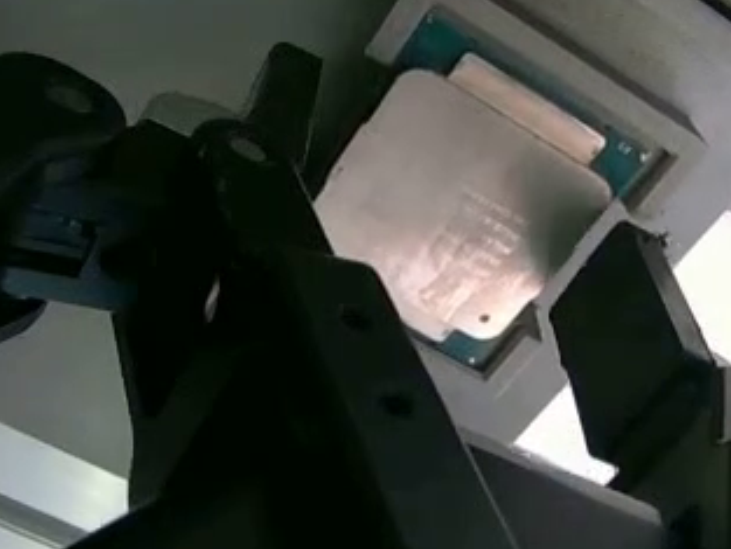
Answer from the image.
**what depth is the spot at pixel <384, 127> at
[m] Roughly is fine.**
0.15

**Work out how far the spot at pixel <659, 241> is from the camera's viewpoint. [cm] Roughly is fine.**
15

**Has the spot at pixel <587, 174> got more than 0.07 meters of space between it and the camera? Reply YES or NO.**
YES

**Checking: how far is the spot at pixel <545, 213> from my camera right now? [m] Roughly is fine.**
0.16

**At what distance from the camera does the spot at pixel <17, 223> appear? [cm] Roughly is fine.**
10

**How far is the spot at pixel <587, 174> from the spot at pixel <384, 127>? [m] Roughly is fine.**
0.03

